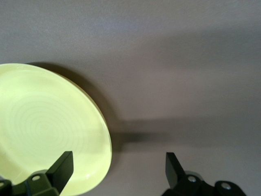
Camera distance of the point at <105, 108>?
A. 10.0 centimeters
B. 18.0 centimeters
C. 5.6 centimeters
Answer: B
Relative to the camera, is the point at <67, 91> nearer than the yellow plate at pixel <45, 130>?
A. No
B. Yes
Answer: B
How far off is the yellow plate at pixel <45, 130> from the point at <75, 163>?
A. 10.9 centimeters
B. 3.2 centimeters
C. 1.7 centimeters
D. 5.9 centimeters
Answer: D
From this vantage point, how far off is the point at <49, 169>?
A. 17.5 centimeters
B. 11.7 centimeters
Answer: B
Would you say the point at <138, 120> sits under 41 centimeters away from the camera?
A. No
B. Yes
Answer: B
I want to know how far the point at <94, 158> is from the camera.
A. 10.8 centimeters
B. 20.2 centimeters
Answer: B
